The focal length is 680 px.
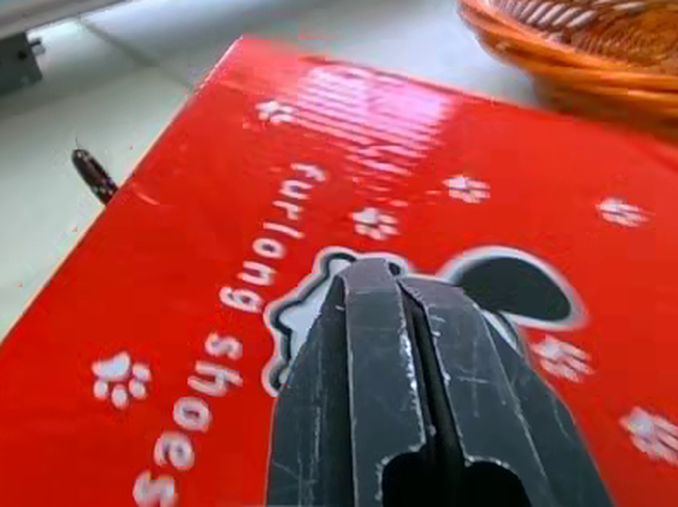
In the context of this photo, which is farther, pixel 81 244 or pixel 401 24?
pixel 401 24

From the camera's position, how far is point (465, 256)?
16.9cm

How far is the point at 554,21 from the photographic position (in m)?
0.401

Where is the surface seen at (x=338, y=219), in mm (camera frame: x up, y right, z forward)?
(9, 0, 179)

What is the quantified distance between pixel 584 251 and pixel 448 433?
0.392 feet

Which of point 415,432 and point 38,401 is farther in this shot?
point 38,401

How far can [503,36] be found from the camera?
0.299m

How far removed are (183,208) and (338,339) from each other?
0.371ft

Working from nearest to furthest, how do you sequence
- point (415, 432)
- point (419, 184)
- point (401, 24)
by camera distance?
1. point (415, 432)
2. point (419, 184)
3. point (401, 24)

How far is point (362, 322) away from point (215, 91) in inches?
6.37

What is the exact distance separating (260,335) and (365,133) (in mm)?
83

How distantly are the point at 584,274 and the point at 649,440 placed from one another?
46 mm

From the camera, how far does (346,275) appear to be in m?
0.095

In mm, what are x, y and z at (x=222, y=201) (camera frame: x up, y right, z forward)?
(14, -31, 183)

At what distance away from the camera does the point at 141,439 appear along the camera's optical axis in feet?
0.430

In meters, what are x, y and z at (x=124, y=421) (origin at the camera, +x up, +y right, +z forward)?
(-0.033, -0.042, 0.134)

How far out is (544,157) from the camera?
201 millimetres

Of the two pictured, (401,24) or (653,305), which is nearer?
(653,305)

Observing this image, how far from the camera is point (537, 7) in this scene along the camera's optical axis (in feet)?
1.310

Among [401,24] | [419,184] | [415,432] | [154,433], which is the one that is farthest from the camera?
[401,24]

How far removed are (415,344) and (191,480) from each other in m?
0.068

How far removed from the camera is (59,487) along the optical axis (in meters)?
0.124

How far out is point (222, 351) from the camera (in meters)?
0.147
